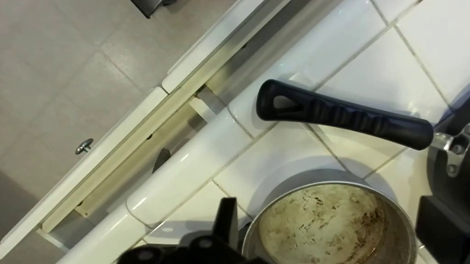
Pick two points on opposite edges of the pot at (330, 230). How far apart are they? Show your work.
Actual span: about 14.8 cm
Edges: (247, 229), (410, 222)
Apparent span = sqrt((410 - 247)^2 + (229 - 222)^2) = 163 px
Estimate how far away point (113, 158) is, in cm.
45.5
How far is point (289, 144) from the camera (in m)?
0.33
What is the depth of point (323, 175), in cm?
32.5
